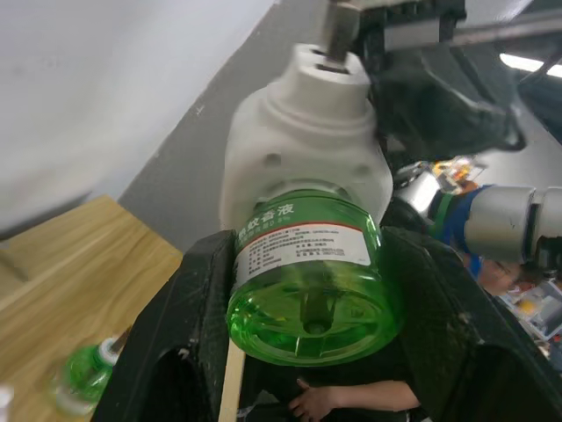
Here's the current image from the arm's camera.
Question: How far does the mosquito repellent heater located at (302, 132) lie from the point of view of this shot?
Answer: About 3.7 in

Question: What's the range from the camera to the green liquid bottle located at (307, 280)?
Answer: About 2.9 in

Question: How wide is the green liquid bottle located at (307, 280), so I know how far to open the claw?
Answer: About 1.3 in

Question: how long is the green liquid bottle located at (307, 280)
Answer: About 1.9 in

